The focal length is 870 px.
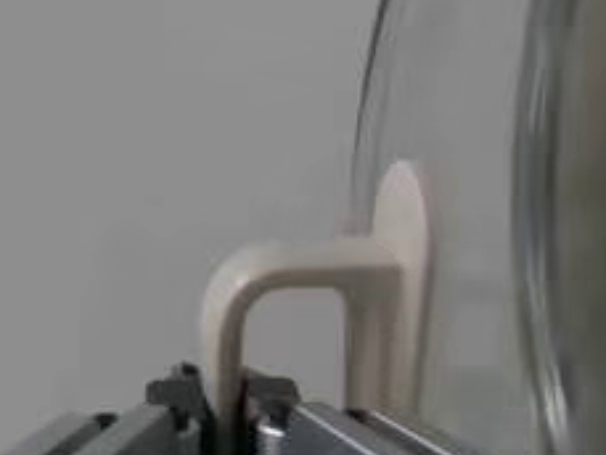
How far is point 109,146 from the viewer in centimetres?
51.7

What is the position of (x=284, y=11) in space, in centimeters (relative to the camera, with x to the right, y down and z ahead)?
(-1.2, -13.0, 52.2)

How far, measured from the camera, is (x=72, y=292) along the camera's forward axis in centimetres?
52.3

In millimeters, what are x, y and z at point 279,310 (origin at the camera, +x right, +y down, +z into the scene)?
(-16, 50, 538)

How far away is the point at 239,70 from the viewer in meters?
0.522

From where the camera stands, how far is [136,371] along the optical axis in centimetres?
53.2

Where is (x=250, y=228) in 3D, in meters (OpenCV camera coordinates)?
(-0.033, 0.000, 0.531)

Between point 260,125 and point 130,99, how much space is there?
80 mm

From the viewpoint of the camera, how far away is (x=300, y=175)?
0.532 m

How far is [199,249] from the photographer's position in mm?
529

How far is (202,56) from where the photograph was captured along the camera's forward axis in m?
0.518

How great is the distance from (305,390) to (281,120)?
0.540 ft

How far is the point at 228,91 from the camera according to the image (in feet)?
1.713

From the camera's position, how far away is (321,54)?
0.527 metres
